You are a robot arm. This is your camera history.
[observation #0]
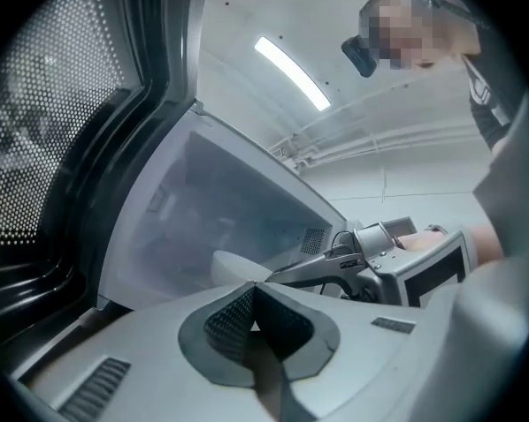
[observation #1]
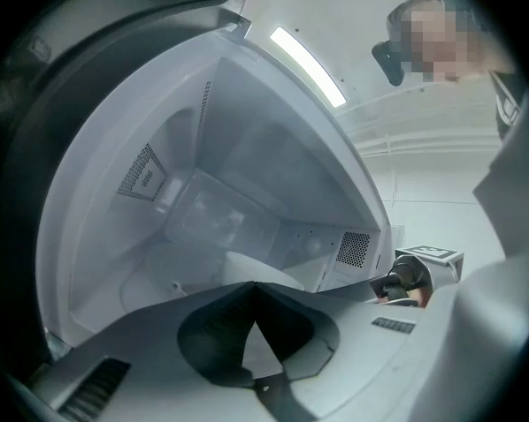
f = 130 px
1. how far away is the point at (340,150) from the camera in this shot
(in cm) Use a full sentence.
Measured from the camera, the point at (340,150) is 11 cm away.
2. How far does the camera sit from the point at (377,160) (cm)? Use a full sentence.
The distance between the lens and the point at (377,160) is 197 cm.
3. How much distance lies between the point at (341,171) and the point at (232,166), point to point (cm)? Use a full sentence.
Measured point to point, the point at (341,171) and the point at (232,166) are 17 cm apart.
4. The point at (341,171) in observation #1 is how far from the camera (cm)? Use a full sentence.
From where the picture was taken, the point at (341,171) in observation #1 is about 12 cm away.
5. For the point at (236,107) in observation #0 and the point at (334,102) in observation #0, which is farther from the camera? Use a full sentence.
Ranking the point at (236,107) in observation #0 and the point at (334,102) in observation #0 by depth, the farther comes out as the point at (236,107) in observation #0.
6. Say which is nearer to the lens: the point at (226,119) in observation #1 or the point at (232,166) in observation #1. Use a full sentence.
Looking at the point at (226,119) in observation #1 and the point at (232,166) in observation #1, what sits nearer the lens is the point at (226,119) in observation #1.
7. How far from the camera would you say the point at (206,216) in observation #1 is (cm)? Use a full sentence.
In camera coordinates, the point at (206,216) in observation #1 has a depth of 31 cm.
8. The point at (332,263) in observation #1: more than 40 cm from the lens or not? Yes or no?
No
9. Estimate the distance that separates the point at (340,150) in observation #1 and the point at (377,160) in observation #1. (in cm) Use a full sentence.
The actual distance between the point at (340,150) in observation #1 and the point at (377,160) in observation #1 is close to 285 cm.
